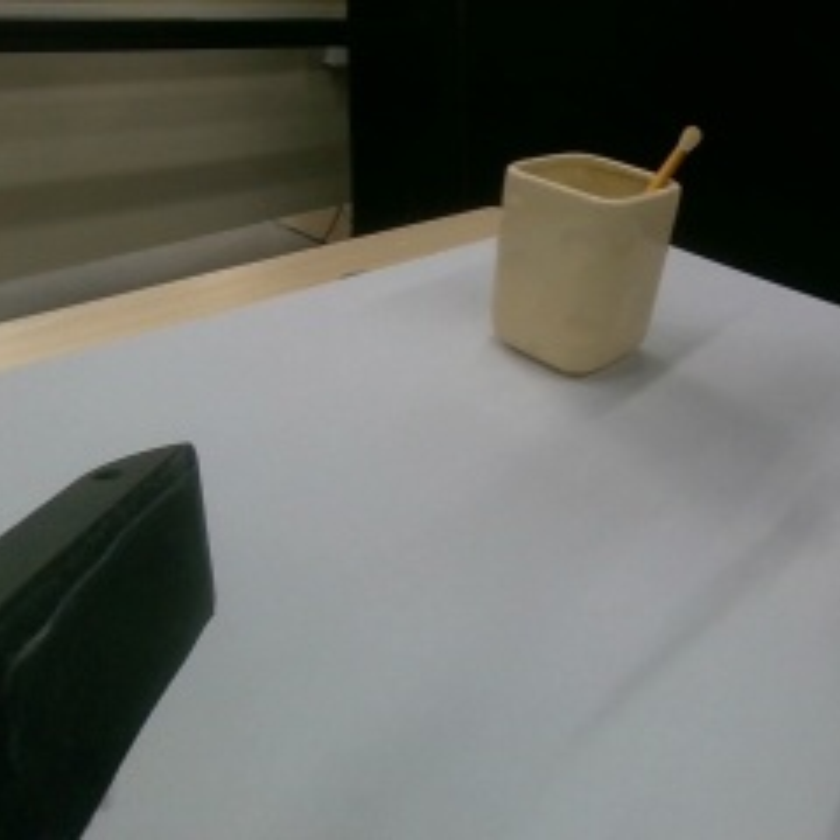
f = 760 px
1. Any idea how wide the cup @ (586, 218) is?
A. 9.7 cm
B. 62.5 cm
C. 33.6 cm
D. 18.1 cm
A
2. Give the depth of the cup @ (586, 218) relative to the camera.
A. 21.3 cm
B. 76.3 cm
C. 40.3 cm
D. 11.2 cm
C
